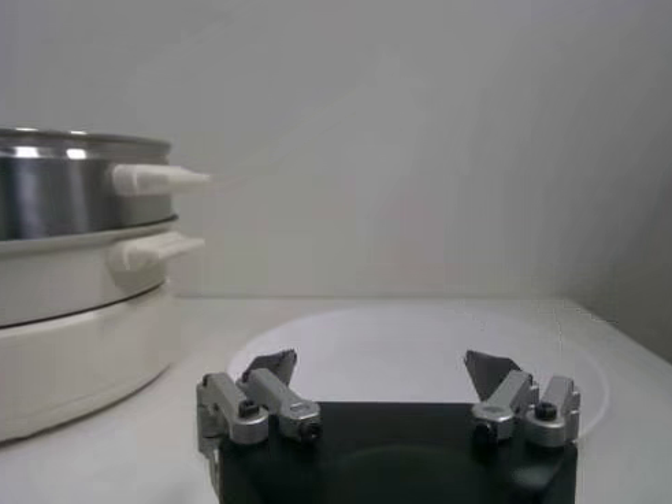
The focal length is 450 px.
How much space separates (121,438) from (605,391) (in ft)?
1.173

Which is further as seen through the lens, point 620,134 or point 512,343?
point 620,134

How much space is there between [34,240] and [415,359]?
0.337 metres

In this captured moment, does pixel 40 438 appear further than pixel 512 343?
No

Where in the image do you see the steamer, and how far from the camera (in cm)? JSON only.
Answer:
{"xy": [29, 178], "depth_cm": 31.0}

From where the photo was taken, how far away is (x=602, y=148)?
618 millimetres

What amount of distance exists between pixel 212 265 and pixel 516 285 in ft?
1.536

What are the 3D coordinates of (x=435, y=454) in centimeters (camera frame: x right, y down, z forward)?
(3.1, 6.2, 13.5)

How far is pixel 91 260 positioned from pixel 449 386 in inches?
12.19

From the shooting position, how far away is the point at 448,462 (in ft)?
0.429

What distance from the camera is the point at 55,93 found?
68.4 centimetres

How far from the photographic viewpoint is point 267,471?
128 millimetres

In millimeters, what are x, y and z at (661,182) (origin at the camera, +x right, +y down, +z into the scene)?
(473, -100, 620)

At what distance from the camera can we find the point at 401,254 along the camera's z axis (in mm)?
674

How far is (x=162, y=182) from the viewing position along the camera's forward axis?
0.363 m

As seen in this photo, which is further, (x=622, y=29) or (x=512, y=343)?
(x=622, y=29)

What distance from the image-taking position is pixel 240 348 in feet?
1.657

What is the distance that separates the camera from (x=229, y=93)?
2.151 ft
